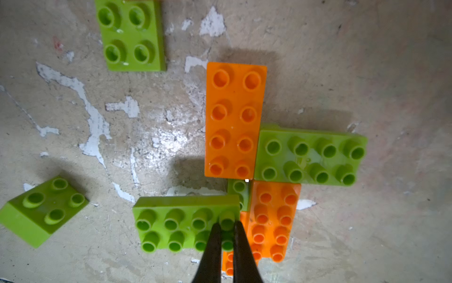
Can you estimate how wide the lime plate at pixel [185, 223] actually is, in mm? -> 31 mm.
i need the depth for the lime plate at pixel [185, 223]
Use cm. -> 9.7 cm.
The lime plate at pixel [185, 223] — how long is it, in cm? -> 5.8 cm.
